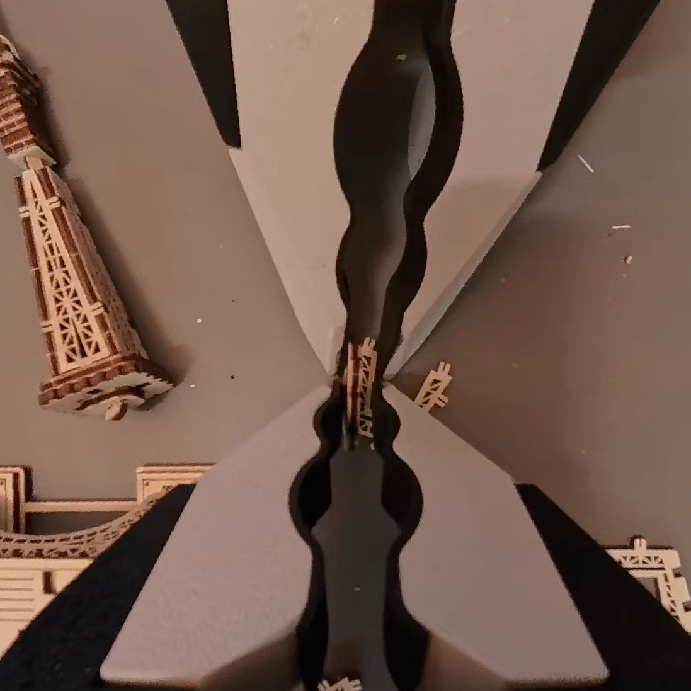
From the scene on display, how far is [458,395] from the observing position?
15.3 cm

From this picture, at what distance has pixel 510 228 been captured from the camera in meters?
0.16

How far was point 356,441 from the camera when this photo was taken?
0.15 meters

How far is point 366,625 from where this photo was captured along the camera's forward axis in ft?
0.46

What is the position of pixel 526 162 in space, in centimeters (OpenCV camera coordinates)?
(3.8, -3.6, 11.4)

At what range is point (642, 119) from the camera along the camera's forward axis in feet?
0.54

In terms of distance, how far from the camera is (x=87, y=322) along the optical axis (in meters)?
0.14

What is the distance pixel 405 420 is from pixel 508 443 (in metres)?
0.05

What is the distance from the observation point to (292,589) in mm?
70

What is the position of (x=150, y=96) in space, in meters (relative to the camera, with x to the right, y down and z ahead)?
(-0.058, -0.071, 0.171)

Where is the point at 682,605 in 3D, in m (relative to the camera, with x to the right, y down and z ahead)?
(0.102, 0.079, 0.138)

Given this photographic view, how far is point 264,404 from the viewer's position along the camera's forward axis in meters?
0.15

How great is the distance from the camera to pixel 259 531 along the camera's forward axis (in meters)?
0.08
